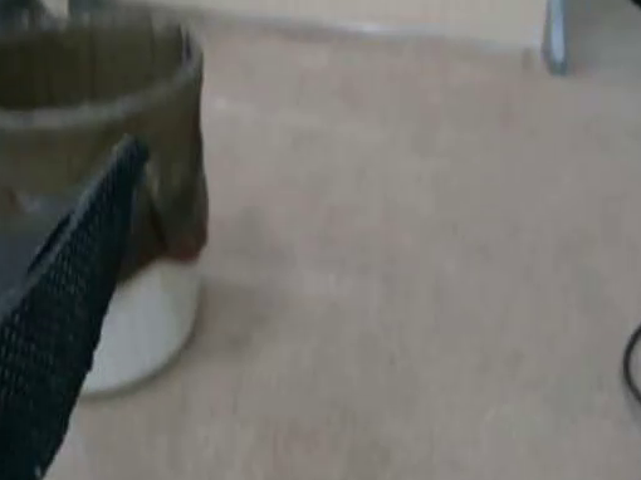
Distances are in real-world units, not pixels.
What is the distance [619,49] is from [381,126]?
2.314 ft

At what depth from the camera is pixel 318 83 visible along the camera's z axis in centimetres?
125.7

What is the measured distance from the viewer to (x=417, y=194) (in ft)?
3.131

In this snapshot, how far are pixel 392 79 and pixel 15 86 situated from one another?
0.776m

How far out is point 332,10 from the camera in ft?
4.947

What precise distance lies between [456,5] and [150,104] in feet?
3.419

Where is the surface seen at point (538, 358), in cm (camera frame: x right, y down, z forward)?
(24.6, 10.0, 68.4)

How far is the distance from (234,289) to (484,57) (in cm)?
83.7

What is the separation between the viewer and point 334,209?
0.926 m

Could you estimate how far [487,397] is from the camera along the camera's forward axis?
2.120 ft

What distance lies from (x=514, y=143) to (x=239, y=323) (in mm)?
587

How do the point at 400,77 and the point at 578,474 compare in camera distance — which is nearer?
the point at 578,474

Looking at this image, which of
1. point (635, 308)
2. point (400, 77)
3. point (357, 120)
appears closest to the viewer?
point (635, 308)

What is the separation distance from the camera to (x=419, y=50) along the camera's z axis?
140.7cm

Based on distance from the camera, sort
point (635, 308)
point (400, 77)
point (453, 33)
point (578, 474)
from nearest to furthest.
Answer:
point (578, 474)
point (635, 308)
point (400, 77)
point (453, 33)

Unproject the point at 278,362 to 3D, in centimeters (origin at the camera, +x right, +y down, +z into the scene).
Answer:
(-4.5, 10.0, 69.3)

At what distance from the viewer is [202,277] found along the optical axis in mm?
810

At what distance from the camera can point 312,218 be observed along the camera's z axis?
0.910 m

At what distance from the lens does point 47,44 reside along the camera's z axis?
0.710 metres

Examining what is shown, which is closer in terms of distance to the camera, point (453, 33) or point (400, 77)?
point (400, 77)

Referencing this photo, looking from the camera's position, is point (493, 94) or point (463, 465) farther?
point (493, 94)

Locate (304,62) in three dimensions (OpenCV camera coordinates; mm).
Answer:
(-32, -296, 1348)

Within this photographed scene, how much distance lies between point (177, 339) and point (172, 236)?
0.356 ft
